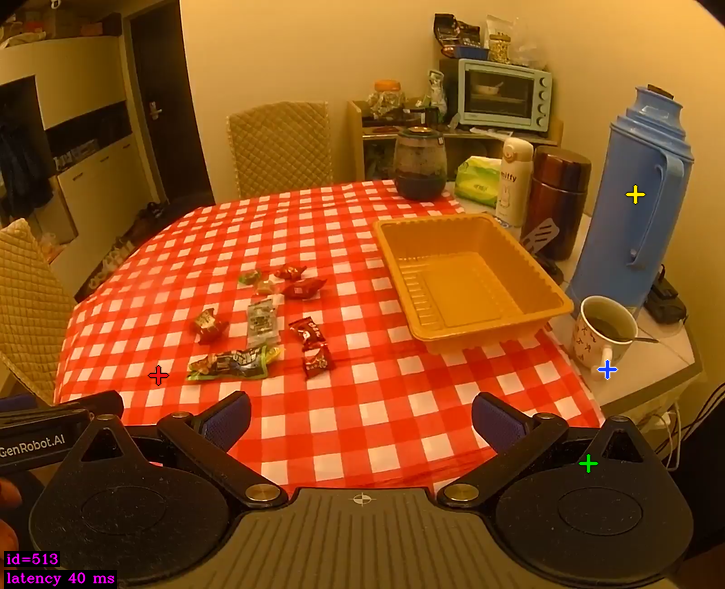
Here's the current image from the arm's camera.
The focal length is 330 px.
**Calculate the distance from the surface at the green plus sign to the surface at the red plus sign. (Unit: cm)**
approx. 47.9 centimetres

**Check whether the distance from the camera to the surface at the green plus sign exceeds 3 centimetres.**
yes

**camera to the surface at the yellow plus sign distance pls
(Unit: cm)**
approx. 28.6 centimetres

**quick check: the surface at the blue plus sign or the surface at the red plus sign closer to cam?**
the surface at the blue plus sign

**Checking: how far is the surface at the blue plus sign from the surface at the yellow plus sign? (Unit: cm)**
approx. 21.1 centimetres

